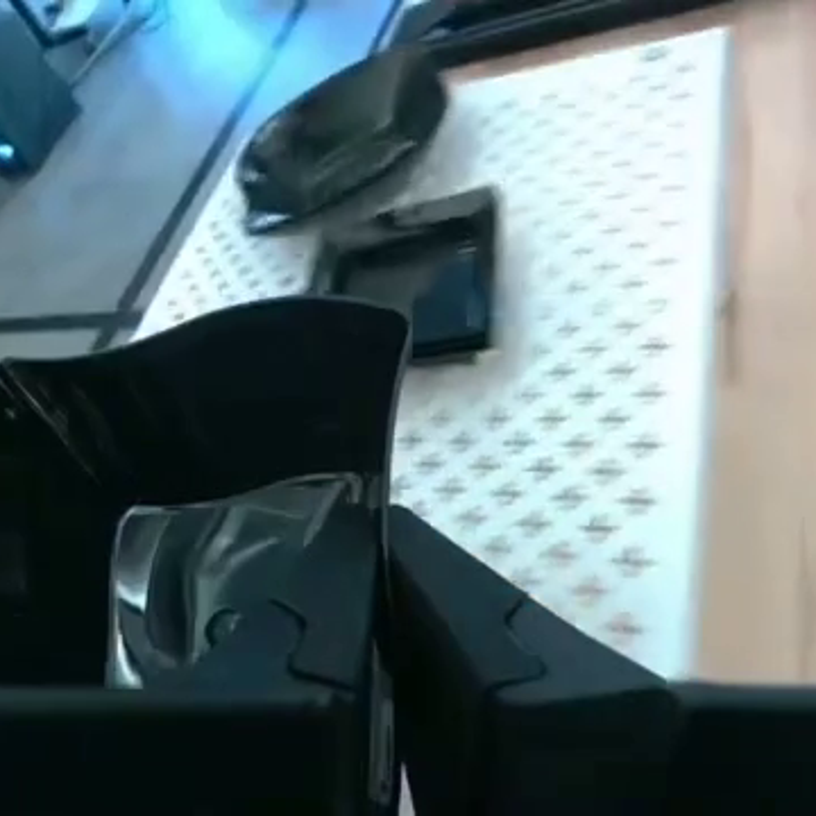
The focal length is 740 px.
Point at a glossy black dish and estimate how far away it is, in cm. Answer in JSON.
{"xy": [406, 261], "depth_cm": 24.1}
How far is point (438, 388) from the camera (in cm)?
22.5
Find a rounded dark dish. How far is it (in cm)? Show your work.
Pixel: (361, 123)
Edges: (244, 190), (439, 79)
Size in pixels = √((439 - 244)² + (190 - 79)²) = 224 px
Actual size ≈ 8.8 cm
Distance = focal length × actual size / size in pixels = 740 × 8.8 / 224 = 29.1 cm
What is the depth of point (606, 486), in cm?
18.2
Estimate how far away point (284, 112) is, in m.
0.311
